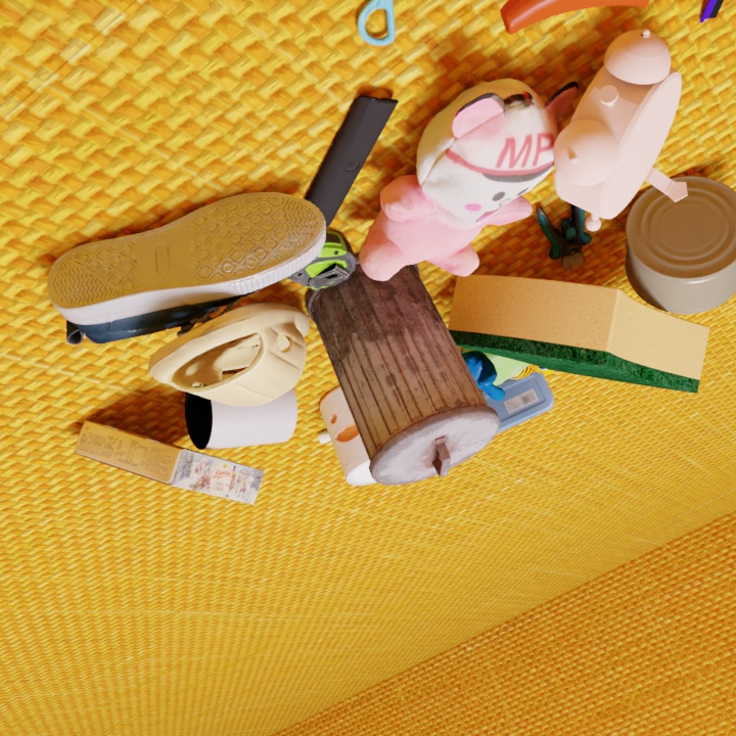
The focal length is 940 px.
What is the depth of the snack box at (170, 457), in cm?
101.4
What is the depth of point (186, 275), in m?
0.73
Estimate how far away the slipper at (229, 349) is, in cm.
84.0
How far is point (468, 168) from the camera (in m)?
0.75
